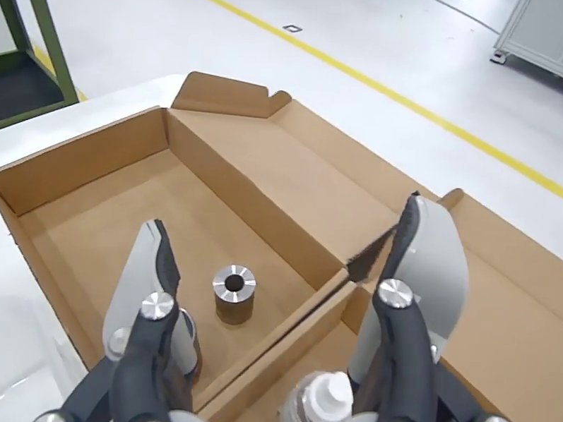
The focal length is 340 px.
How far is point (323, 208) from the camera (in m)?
0.384
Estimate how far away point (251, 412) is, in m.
0.290
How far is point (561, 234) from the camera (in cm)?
135.4
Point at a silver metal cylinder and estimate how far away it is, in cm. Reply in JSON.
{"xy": [232, 284], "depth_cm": 31.8}
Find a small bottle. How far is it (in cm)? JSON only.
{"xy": [320, 402], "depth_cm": 19.5}
